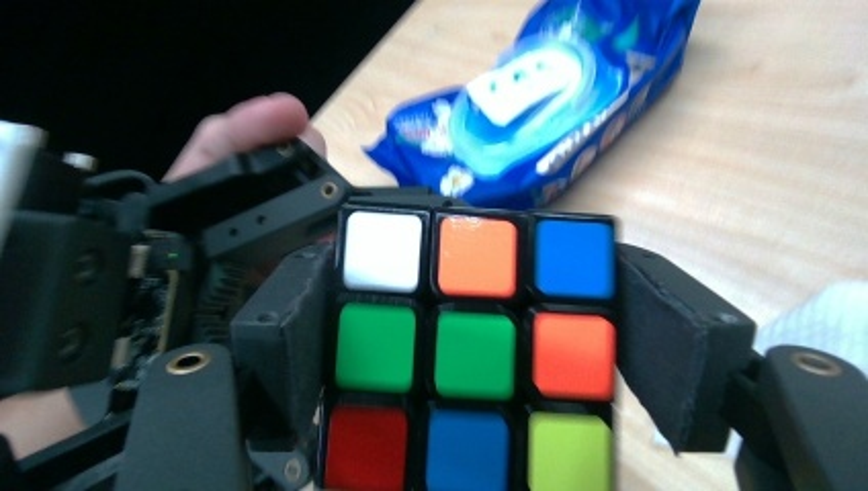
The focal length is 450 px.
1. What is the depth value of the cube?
8.2 cm
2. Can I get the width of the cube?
1.4 cm
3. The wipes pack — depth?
26.2 cm
